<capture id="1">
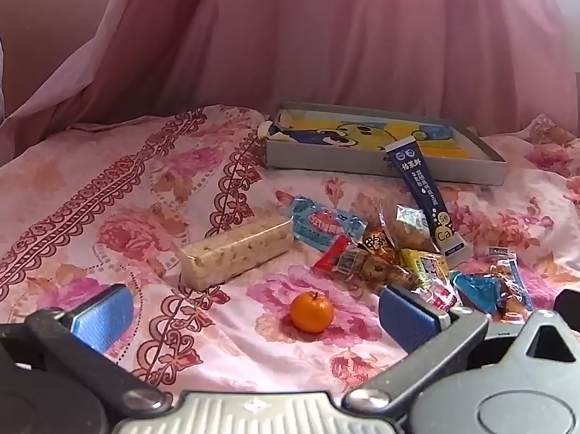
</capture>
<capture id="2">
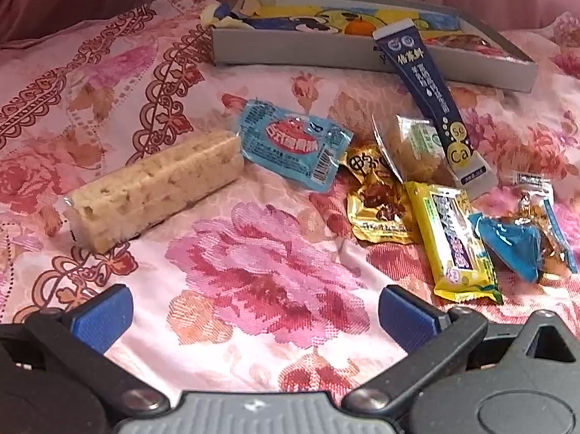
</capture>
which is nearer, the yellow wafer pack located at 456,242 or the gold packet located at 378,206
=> the yellow wafer pack
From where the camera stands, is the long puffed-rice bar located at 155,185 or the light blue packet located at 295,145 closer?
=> the long puffed-rice bar
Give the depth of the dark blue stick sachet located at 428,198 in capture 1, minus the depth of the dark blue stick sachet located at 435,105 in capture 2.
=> 5.3 inches
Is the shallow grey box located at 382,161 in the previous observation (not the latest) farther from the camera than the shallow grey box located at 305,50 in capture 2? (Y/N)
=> Y
